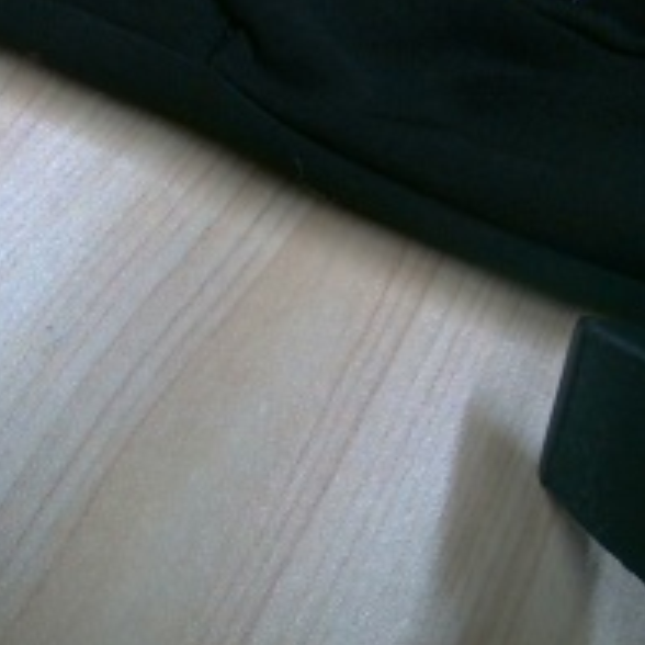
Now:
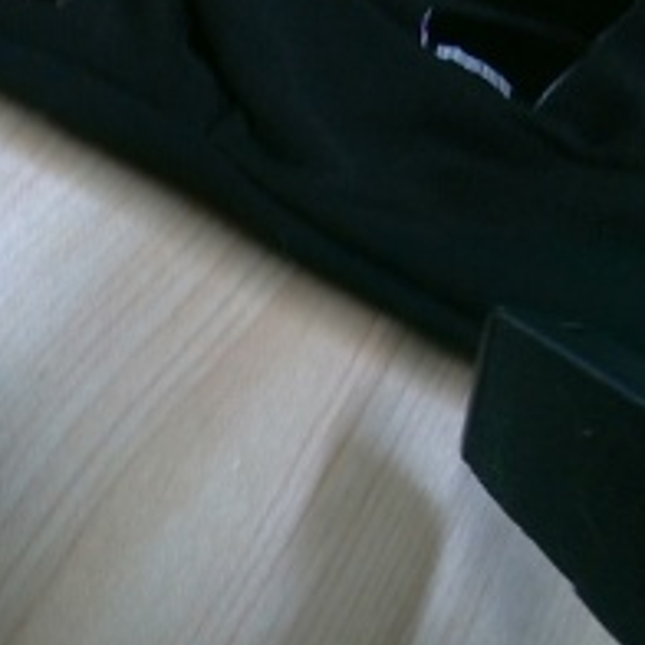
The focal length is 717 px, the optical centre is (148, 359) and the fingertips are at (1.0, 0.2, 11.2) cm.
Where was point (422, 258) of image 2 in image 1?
[456, 173]
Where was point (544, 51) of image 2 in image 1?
out of view
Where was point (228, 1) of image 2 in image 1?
out of view
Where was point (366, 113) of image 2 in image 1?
[385, 24]
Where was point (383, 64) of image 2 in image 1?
out of view
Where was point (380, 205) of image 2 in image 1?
[405, 120]
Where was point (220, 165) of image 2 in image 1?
[228, 95]
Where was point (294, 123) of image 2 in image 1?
[306, 40]
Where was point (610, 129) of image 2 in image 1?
out of view
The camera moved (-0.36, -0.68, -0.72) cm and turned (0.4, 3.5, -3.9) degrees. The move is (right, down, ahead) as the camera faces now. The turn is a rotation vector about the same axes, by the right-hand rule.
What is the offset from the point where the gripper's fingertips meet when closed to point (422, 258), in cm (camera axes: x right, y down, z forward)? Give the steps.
Same point in image 1: (456, 173)
Lens distortion: small
Corrected for the turn = (456, 173) rotated by (-0.4, -3.5, 3.9) degrees = (416, 202)
Parallax in y = 202 - 258 = -56 px
Pixels from centre = 202 - 359 = -157 px
Depth = (focal length × move down - pixels from centre × move ahead) / parallax = (717 × (-0.68) - (-157) × (-0.72)) / (-56) = (-487.56 - 113.04) / (-56) = -600.6 / (-56) = 10.7 cm
Right of the camera = (x - centre x) × depth / focal length = (422 - 148) × 10.7 / 717 = 4.1 cm
Down from the camera = (y - centre y) × depth / focal length = (258 - 359) × 10.7 / 717 = -1.5 cm
Offset = (right, down, depth) - fingertips = (4.1, -1.5, 10.7) - (1.0, 0.2, 11.2) = (3.1, -1.7, -0.5) cm
Is that point where the fingertips would close? maybe
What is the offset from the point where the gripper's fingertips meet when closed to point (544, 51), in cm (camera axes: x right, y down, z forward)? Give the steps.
Same point in image 1: out of view, so can't triangulate
Estimated depth ≈ 12.0 cm
Right of the camera = (x - centre x) × depth / focal length = (544 - 148) × 12.0 / 717 = 6.6 cm
Down from the camera = (y - centre y) × depth / focal length = (51 - 359) × 12.0 / 717 = -5.2 cm
Offset = (right, down, depth) - fingertips = (6.6, -5.2, 12.0) - (1.0, 0.2, 11.2) = (5.6, -5.4, 0.8) cm
Is that point where the fingertips would close? no
